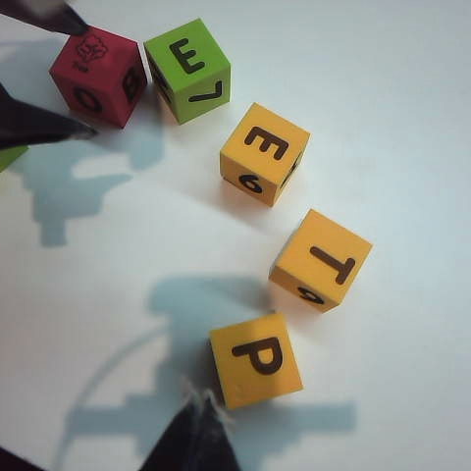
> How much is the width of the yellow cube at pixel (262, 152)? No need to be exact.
~5 centimeters
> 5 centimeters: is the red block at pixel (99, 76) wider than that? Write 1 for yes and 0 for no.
1
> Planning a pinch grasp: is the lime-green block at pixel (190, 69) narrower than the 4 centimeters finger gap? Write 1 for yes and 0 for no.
0
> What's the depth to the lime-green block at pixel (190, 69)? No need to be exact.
~35 centimeters
